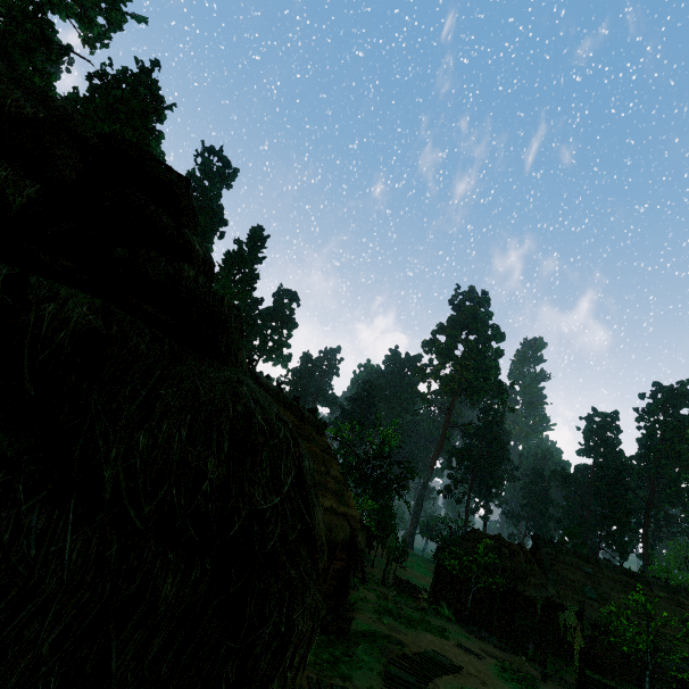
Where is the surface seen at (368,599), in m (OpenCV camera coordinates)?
(1.29, 13.95, 19.83)

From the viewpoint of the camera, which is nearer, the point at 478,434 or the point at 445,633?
the point at 445,633

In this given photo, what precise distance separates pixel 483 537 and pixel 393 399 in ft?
156

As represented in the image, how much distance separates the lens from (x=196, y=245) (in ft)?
10.1

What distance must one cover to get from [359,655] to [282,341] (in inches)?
2078

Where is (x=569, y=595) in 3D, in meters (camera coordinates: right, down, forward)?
(17.74, 19.86, 28.99)

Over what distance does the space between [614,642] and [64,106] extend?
41.6 metres

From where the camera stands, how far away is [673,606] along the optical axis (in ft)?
98.7

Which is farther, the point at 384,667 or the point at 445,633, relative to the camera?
the point at 445,633

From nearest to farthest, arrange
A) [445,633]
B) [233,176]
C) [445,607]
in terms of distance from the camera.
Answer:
[445,633] < [445,607] < [233,176]

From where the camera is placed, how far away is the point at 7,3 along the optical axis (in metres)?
23.1

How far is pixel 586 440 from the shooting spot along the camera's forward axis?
69.8 meters

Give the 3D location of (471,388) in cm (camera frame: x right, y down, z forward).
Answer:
(2377, 818, 6905)

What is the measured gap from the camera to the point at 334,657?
11.3m

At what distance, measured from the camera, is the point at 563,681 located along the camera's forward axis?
19.6 metres

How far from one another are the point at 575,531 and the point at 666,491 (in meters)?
24.8

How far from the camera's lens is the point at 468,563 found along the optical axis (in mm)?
25652

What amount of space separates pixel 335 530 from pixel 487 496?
60.7 m

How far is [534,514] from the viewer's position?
6923 centimetres

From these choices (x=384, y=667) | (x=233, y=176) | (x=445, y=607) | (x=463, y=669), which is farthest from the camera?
(x=233, y=176)

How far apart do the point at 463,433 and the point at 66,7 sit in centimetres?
8007

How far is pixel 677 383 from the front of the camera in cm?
6648

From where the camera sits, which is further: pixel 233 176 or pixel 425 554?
pixel 425 554
